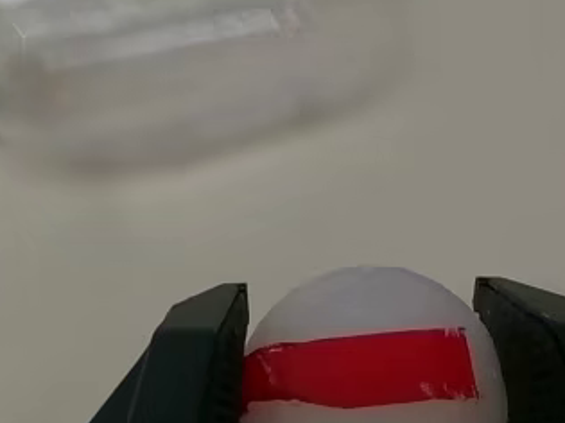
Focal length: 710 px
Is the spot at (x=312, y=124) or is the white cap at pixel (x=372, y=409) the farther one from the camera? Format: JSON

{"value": "spot at (x=312, y=124)"}

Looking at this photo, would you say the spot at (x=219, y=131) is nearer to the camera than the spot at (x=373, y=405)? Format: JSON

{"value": false}

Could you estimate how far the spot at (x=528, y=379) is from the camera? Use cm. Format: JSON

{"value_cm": 8}

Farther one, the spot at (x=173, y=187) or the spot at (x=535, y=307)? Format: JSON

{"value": "spot at (x=173, y=187)"}

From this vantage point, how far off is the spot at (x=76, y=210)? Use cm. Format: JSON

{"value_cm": 17}

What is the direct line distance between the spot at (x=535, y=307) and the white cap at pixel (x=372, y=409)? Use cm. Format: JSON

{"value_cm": 2}

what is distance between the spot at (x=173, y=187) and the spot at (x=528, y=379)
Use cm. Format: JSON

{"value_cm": 12}

